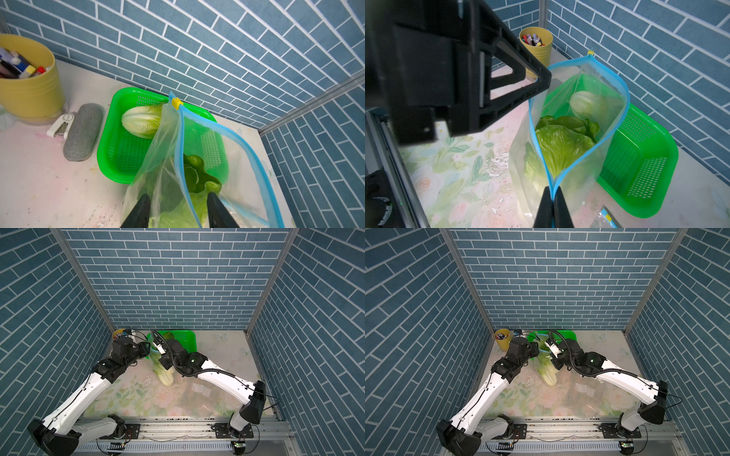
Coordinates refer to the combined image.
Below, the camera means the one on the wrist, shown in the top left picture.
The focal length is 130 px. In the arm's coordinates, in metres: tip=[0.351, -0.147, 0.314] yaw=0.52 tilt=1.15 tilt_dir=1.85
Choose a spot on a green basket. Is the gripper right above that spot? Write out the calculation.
Green basket: pixel (104, 147)
Going straight down, the gripper lands at: (121, 213)
Error right in the picture ≈ -0.074 m
Error up in the picture ≈ 0.109 m
Picture right, in the arm's axes = (cos(yaw), sin(yaw)) = (cos(0.52), sin(0.52)) = (0.868, 0.497)
Picture up, in the arm's axes = (-sin(yaw), cos(yaw)) = (-0.497, 0.868)
Move = error right × picture right + error up × picture up = -0.074 × (0.868, 0.497) + 0.109 × (-0.497, 0.868) = (-0.118, 0.058) m
New position = tip + move = (0.351, -0.147) + (-0.118, 0.058) = (0.233, -0.089) m
Distance to move = √((-0.118)² + 0.058²) = 0.131 m
Lined up (within 0.02 m)? 0.131 ≥ 0.02, so no
